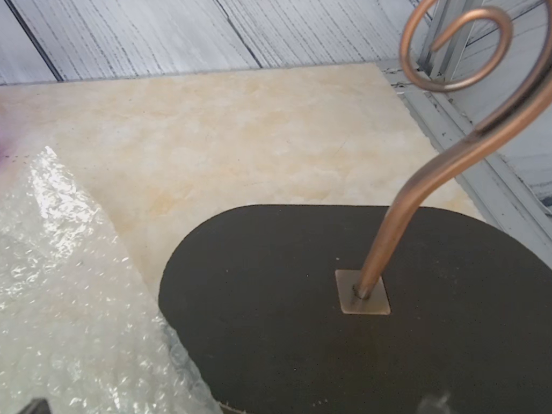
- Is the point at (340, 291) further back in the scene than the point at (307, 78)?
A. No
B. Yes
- A. No
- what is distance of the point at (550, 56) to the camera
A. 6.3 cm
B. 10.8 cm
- B. 10.8 cm
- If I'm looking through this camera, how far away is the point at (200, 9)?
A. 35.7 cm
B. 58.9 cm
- A. 35.7 cm
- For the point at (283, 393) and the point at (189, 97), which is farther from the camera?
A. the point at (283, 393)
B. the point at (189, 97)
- B. the point at (189, 97)
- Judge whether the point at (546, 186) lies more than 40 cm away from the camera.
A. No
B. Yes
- A. No
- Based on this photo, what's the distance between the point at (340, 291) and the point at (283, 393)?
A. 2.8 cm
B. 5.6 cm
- B. 5.6 cm
